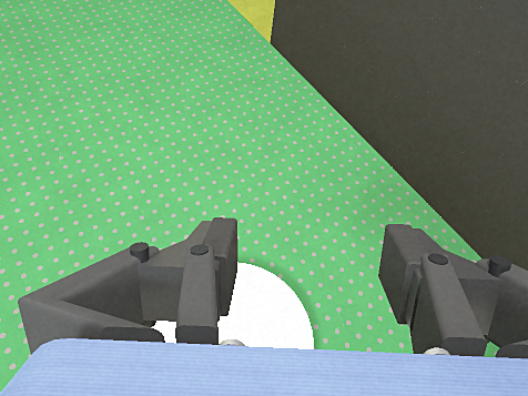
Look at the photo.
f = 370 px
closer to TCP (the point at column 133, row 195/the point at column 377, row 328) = The point at column 377, row 328.
